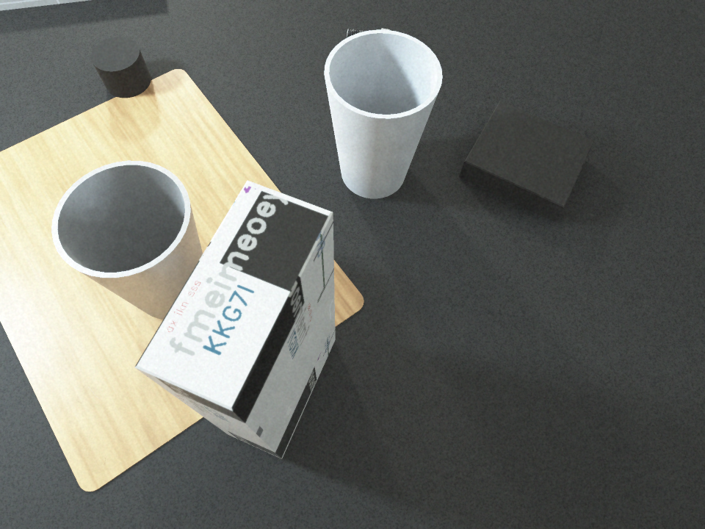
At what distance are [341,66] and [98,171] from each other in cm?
16.5

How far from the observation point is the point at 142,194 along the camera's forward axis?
1.066 feet

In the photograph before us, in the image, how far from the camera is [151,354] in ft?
0.595

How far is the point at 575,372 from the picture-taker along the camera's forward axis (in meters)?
0.357

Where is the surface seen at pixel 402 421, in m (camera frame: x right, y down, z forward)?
(0.032, 0.101, 0.340)

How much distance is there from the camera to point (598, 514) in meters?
0.320

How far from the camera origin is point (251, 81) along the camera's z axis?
46.0 cm

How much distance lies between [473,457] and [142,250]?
0.849ft

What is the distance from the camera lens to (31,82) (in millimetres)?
453

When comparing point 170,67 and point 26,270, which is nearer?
point 26,270

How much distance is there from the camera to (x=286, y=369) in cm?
23.5

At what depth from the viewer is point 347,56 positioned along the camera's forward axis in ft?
1.139

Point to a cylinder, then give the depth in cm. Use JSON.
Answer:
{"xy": [121, 67], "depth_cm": 42.2}

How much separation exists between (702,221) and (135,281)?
41.1cm

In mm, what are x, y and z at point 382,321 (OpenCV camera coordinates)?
(21, 40, 369)

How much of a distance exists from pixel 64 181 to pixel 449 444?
1.132 ft

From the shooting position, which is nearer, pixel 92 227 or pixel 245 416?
pixel 245 416

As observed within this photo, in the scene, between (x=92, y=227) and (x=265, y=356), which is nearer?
(x=265, y=356)
